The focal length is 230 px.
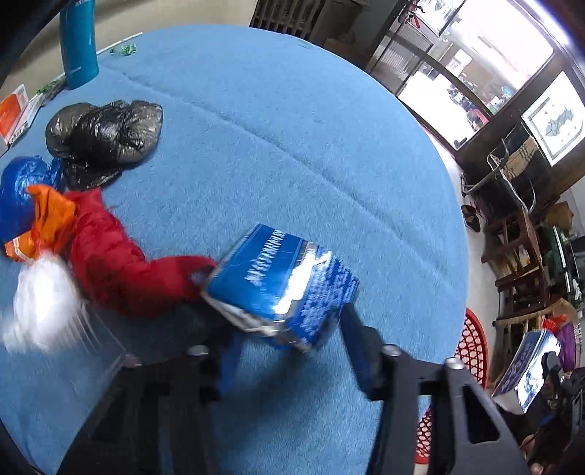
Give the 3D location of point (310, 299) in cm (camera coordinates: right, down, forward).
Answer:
(0.9, 2.4, 10.8)

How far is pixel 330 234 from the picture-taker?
0.511 ft

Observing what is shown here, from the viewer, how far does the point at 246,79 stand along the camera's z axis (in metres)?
0.21

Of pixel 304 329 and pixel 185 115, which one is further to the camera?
pixel 185 115

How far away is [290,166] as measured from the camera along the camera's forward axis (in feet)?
0.56

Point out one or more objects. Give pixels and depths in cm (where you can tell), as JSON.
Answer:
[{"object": "blue foil packet", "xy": [282, 289], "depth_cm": 10.2}, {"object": "red bag", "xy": [113, 263]}, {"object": "black bag", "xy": [106, 135]}, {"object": "blue tablecloth", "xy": [293, 146], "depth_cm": 18.0}, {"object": "orange packet", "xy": [13, 113]}, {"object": "teal bottle", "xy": [79, 40]}]

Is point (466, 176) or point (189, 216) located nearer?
point (189, 216)

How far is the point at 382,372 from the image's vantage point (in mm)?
71

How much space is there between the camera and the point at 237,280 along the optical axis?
0.324 ft

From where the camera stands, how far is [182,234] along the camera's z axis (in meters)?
0.12

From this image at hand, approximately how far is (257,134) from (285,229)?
0.10 m

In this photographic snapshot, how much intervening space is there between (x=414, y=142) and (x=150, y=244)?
34.4 centimetres

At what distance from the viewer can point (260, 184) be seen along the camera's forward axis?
0.15 meters

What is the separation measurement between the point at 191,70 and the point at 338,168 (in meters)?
0.23

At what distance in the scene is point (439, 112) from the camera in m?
1.77

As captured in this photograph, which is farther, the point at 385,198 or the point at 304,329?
the point at 385,198

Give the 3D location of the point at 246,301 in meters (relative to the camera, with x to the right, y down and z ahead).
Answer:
(-0.020, 0.022, 0.094)

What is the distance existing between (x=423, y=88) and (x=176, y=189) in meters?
2.79
